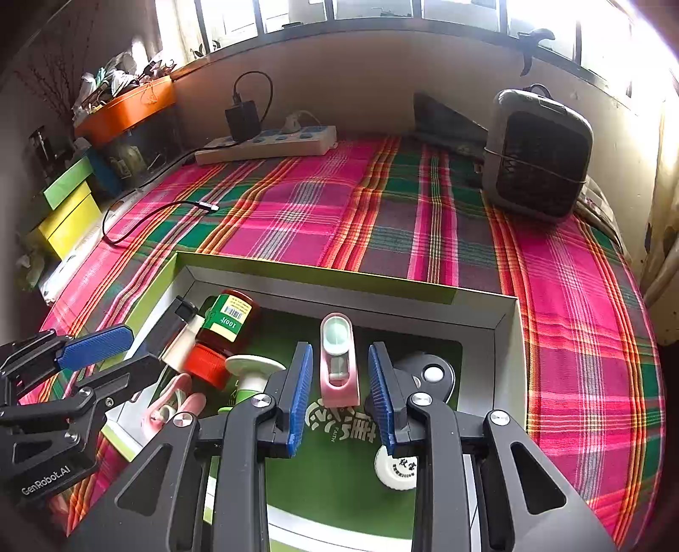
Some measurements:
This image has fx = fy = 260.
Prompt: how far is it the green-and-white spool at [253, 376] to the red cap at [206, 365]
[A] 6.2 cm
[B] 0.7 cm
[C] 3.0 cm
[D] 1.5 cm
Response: C

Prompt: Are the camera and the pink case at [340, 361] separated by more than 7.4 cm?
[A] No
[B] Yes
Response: B

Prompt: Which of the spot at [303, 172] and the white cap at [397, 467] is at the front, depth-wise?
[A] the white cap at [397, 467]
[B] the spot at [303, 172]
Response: A

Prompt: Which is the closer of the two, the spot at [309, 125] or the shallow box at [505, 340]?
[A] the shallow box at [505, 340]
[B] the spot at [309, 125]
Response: A

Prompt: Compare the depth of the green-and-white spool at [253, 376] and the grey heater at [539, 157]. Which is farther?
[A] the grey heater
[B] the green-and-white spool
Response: A

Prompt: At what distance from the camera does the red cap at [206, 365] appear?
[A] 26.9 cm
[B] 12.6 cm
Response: B

